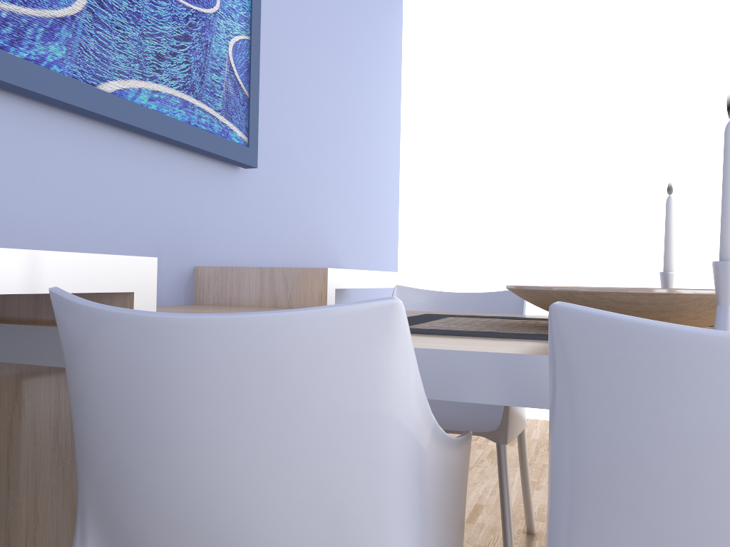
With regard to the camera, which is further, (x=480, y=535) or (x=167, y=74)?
(x=480, y=535)

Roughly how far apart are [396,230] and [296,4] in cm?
169

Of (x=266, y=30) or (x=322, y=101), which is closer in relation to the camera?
(x=266, y=30)

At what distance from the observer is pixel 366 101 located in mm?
3458

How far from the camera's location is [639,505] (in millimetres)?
522

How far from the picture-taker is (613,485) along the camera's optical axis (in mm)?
535

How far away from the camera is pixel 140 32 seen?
5.42 feet

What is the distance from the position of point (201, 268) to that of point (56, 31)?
81cm

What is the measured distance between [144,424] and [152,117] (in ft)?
4.07

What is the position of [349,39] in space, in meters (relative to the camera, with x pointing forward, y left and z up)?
(3.22, 0.08, 1.19)

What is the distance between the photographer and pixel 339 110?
10.2 feet

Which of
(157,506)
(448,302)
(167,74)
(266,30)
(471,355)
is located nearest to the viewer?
(157,506)

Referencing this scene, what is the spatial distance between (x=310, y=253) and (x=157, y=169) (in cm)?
107

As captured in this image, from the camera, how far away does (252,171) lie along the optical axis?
2.33 metres

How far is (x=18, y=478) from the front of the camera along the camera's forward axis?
1.16 metres

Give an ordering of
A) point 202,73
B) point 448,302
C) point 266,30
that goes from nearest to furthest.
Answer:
1. point 202,73
2. point 448,302
3. point 266,30

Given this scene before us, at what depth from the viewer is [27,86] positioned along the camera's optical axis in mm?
1328

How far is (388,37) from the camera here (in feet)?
12.5

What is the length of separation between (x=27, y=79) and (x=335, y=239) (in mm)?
1861

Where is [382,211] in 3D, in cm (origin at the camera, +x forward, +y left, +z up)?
(375, -10, 37)

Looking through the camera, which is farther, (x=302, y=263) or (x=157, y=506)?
(x=302, y=263)

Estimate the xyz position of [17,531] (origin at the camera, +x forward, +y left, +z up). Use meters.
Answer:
(1.16, 0.64, -0.47)

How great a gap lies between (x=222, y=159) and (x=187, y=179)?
0.51 ft
